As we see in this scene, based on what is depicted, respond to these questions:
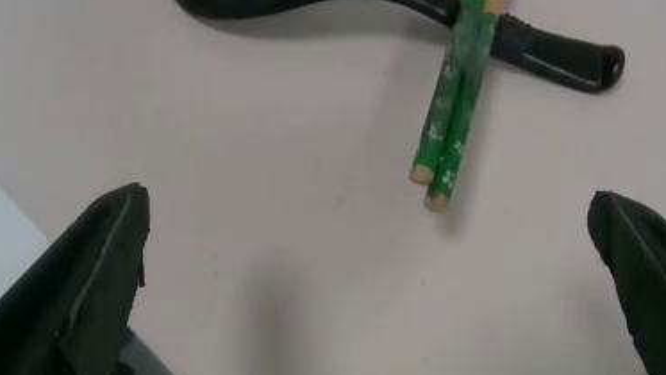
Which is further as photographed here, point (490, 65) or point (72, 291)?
point (490, 65)

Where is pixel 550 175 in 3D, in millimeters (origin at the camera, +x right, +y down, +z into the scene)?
(84, -4, 225)

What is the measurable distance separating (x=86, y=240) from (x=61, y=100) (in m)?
0.133

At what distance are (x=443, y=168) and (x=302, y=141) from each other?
0.207 ft

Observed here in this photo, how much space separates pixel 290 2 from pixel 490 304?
5.25 inches

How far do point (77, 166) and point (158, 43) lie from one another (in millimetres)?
59

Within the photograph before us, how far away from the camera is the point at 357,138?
227 mm

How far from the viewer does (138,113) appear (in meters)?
0.219

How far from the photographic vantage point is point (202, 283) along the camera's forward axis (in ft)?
0.652

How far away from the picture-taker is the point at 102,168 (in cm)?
20.9

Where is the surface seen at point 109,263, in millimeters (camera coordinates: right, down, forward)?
(-40, 14, 104)

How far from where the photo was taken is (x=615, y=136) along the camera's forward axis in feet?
0.750

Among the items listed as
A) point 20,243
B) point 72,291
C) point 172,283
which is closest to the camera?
point 72,291

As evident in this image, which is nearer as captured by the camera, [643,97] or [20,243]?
[643,97]

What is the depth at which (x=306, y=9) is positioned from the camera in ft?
0.789

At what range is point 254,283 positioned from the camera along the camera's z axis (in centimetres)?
20.2

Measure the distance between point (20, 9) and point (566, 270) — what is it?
0.232 m

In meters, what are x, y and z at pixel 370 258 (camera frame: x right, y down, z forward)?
(0.014, 0.026, 0.212)

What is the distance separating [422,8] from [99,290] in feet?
0.526

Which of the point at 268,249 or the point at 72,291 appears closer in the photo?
the point at 72,291

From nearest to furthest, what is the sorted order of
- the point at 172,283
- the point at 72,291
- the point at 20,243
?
the point at 72,291, the point at 172,283, the point at 20,243

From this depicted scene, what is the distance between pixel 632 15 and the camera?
24.4 centimetres

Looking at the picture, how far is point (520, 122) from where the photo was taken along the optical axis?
9.05 inches
